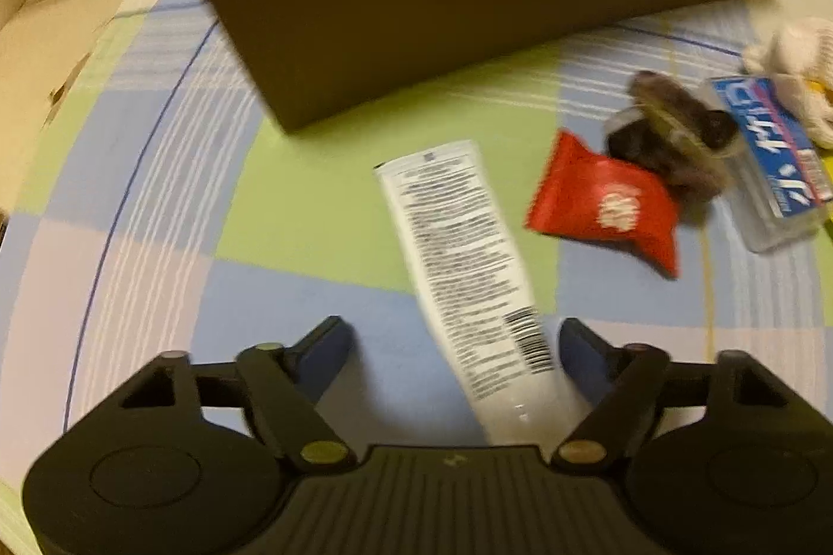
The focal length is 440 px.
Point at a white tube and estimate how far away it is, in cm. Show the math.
Position in the image: (465, 270)
Edges: (426, 322), (529, 281)
Size in the image = √((529 - 426)² + (322 - 281)²) = 111 px
True size ≈ 4.3 cm
Distance from the camera = focal length × true size / size in the image = 440 × 4.3 / 111 = 17.0 cm
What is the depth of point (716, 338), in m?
0.159
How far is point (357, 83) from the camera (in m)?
0.192
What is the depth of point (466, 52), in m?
0.207
